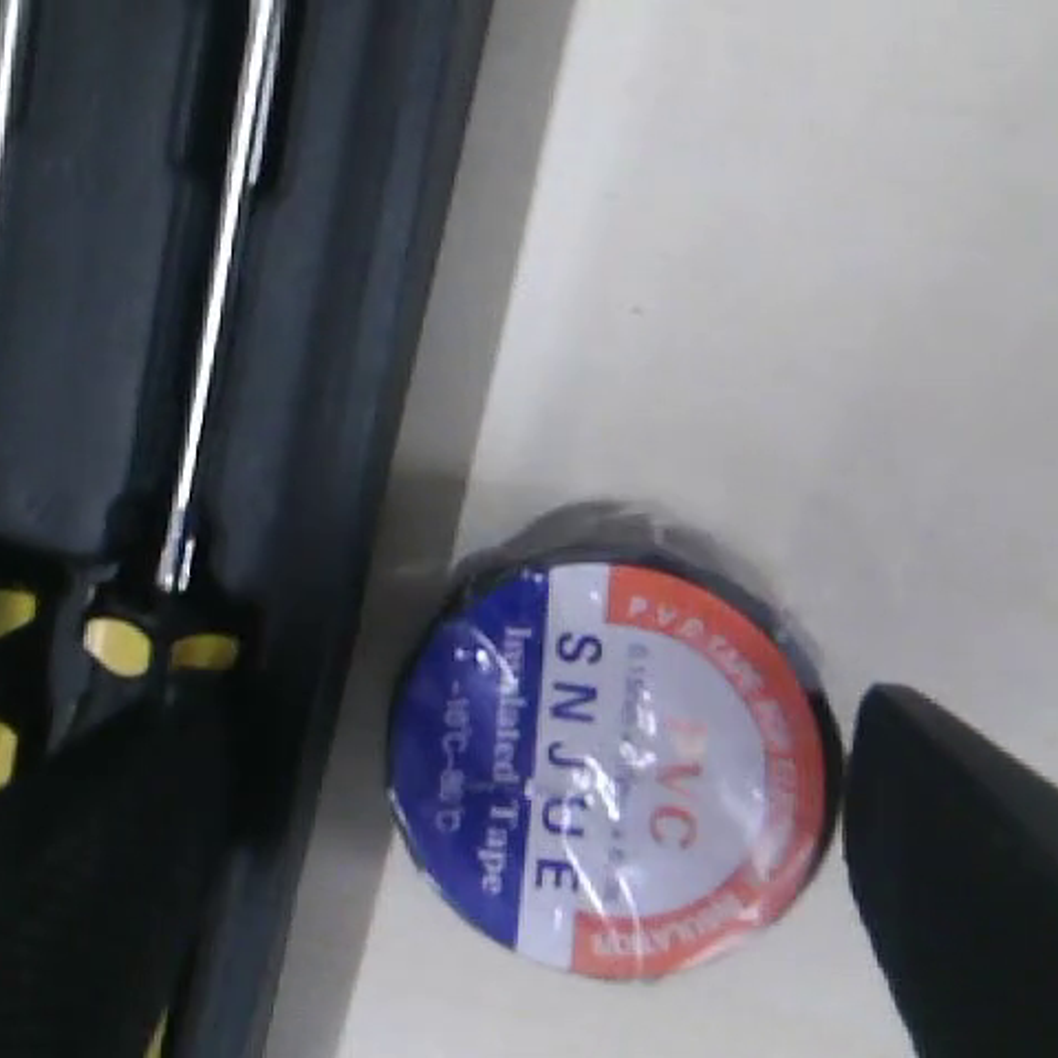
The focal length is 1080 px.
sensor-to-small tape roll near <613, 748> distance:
11.7 centimetres
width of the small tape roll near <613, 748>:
4.7 centimetres
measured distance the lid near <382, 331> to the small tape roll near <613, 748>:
5.0 centimetres
